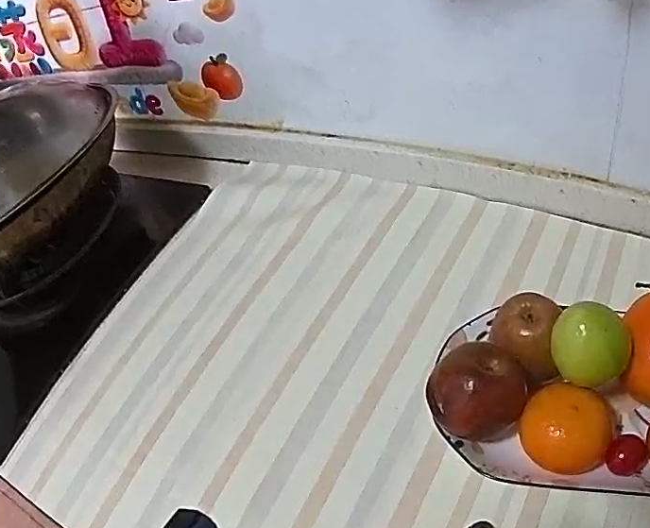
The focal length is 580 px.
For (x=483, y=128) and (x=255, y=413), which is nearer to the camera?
(x=255, y=413)

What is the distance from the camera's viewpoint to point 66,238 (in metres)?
0.58

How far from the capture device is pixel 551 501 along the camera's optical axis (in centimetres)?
35.2

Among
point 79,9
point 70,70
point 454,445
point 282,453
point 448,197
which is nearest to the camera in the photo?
point 454,445

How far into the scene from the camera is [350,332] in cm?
50.0

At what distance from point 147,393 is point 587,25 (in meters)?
0.49

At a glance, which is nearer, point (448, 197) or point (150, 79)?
point (448, 197)

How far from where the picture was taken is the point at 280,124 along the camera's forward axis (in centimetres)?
68.3

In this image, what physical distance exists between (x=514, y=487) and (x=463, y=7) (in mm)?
398

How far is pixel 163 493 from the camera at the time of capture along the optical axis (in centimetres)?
42.6

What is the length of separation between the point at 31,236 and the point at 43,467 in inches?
8.55

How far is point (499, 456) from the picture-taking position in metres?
0.37

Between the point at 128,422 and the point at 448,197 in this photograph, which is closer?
the point at 128,422

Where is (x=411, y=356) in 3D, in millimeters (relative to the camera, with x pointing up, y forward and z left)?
(-76, 468, -71)

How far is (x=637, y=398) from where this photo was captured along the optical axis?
1.169 ft

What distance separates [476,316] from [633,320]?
0.13 m

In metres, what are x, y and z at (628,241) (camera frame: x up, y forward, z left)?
(0.029, 0.509, -0.292)

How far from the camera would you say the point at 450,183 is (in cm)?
60.0

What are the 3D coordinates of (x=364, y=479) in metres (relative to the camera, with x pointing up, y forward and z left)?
(-0.155, 0.399, -0.025)

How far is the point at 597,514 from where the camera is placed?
33.6 cm

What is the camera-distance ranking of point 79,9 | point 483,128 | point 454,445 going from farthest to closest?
point 79,9
point 483,128
point 454,445

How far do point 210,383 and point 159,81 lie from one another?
1.438 ft

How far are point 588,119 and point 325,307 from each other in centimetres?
29.5
